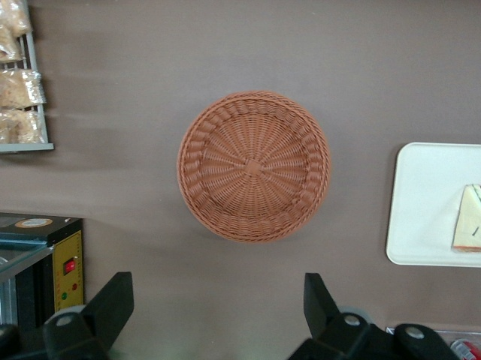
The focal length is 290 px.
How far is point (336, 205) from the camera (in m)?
0.623
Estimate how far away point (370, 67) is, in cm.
57.8
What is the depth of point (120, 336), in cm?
67.7
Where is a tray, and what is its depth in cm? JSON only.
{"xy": [425, 202], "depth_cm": 61.7}
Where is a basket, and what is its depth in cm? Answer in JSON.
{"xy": [254, 166], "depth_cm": 59.7}
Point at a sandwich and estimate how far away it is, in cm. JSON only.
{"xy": [467, 229], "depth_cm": 62.5}
